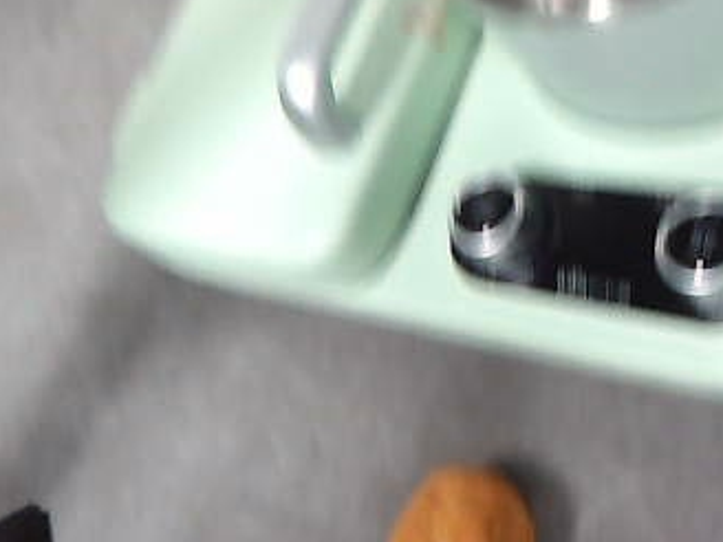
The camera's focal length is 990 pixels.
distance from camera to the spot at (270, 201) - 42.2 cm.
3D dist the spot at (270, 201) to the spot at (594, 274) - 14.1 cm.
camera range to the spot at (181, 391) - 53.5 cm.
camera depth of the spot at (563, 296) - 36.4 cm.
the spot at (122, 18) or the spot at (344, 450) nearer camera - The spot at (344, 450).
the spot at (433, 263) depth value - 40.4 cm.
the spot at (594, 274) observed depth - 36.0 cm.
